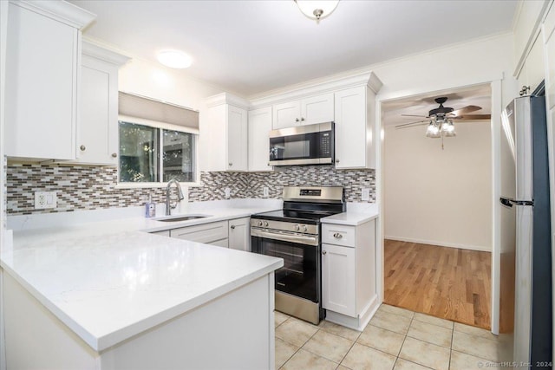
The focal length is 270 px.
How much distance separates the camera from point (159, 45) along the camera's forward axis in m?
2.35

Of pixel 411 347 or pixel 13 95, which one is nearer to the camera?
pixel 13 95

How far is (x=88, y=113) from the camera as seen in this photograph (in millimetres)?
1946

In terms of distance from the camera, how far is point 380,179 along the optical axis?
2742 millimetres

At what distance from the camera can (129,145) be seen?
2572 mm

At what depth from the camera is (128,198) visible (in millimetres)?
2479

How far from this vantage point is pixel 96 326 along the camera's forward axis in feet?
2.00

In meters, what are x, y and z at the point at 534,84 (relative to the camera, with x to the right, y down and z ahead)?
(1.45, -0.57, 1.54)

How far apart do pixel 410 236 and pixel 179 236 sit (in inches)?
182

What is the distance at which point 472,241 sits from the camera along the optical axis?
4.70 metres

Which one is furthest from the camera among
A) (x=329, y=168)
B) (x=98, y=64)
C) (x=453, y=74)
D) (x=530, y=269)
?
(x=329, y=168)

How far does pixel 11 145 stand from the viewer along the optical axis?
4.64 feet

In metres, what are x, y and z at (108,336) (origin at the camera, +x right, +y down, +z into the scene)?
(-0.36, 0.32, 0.58)

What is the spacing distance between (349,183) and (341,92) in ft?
3.06

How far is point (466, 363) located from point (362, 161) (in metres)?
1.67

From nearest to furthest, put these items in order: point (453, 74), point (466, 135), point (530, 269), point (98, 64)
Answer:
point (530, 269) < point (98, 64) < point (453, 74) < point (466, 135)

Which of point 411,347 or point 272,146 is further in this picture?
point 272,146

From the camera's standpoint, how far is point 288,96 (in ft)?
9.77

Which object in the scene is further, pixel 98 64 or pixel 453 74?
pixel 453 74

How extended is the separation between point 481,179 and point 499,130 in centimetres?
297

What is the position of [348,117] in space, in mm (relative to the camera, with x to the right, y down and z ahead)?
(677, -647, 2617)

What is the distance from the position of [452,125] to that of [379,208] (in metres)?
1.84

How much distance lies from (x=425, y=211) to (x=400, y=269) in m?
1.87
